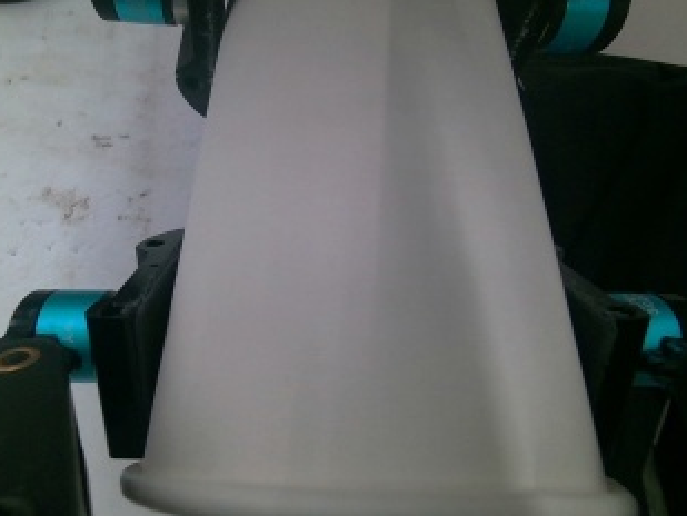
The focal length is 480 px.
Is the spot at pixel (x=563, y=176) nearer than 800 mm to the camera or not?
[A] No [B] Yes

B

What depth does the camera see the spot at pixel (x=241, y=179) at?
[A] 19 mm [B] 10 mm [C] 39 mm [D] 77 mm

D

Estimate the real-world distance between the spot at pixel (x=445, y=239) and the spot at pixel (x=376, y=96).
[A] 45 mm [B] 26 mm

B

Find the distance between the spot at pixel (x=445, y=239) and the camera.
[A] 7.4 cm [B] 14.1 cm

A

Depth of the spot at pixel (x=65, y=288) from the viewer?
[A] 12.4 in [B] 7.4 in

B

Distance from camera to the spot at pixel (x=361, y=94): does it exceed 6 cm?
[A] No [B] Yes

B

